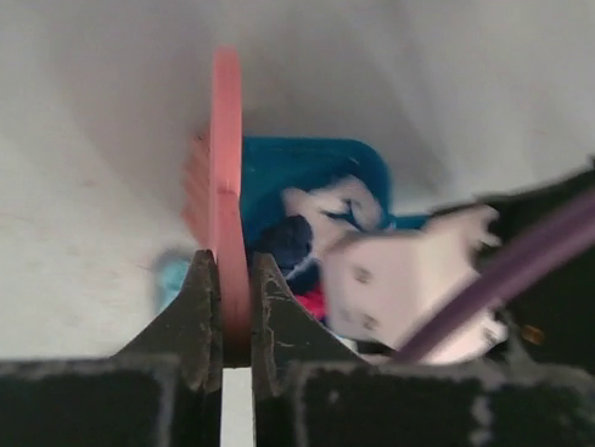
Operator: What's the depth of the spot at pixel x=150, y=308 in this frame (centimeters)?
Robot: 29.8 centimeters.
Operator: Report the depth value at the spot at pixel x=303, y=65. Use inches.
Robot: 12.1 inches.
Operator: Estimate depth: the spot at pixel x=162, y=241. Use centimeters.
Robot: 29.3 centimeters.
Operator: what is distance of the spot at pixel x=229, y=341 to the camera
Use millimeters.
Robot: 93 millimeters.
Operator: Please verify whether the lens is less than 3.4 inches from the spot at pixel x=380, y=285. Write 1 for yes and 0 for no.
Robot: 0
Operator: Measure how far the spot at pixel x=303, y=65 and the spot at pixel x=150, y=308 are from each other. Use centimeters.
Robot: 16.8 centimeters.
